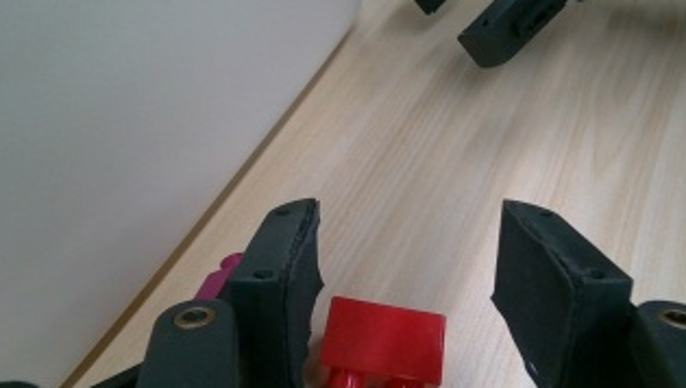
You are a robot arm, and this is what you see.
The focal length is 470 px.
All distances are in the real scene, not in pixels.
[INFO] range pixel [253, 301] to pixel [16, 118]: 53 millimeters
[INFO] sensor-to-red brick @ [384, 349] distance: 121 millimeters
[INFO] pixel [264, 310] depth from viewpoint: 76 millimeters
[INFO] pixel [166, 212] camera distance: 143 millimeters
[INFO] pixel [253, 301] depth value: 76 millimeters
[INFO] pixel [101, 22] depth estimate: 95 millimeters
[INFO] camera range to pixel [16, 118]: 86 millimeters
